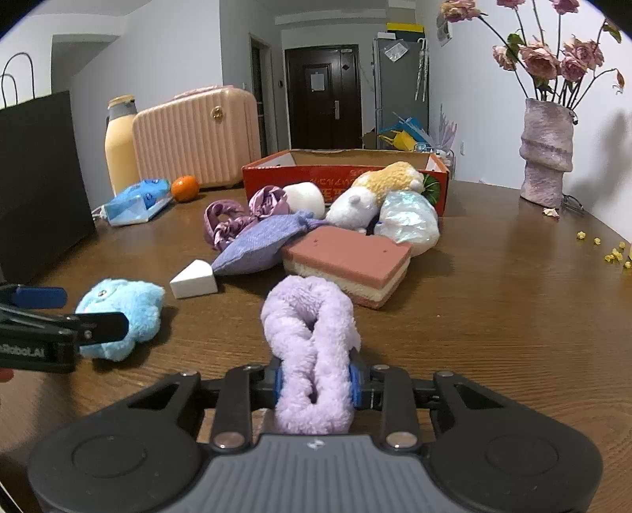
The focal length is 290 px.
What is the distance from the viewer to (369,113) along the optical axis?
13.514 feet

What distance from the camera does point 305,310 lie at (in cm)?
14.1

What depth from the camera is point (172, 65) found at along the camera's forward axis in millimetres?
2110

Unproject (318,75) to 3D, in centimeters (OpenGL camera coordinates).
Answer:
(2.2, 337.0, -385.1)

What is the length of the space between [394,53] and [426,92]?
1.753 feet

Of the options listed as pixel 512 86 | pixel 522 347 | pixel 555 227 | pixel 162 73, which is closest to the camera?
pixel 522 347

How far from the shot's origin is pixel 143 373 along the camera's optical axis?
18.2 centimetres

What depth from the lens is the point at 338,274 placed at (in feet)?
0.782

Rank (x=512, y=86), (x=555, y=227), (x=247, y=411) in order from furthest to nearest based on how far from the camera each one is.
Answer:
(x=512, y=86)
(x=555, y=227)
(x=247, y=411)

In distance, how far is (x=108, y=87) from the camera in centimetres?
221.9

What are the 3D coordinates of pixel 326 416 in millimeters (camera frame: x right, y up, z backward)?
(3, -45, -94)

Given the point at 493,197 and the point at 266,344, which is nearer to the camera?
the point at 266,344

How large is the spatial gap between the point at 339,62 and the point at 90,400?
508.0 cm

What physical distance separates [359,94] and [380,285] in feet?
15.956

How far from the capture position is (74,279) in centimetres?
31.6

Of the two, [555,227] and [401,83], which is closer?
[555,227]

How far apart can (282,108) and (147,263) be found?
4.596 metres

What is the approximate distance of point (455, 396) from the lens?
0.073m

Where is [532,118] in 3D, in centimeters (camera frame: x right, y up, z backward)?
(46.0, 35.6, -42.4)

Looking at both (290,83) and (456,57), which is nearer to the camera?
(456,57)

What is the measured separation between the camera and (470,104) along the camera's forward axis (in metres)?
1.376

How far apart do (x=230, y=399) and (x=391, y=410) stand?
0.043 meters

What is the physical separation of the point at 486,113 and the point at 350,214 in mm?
1448
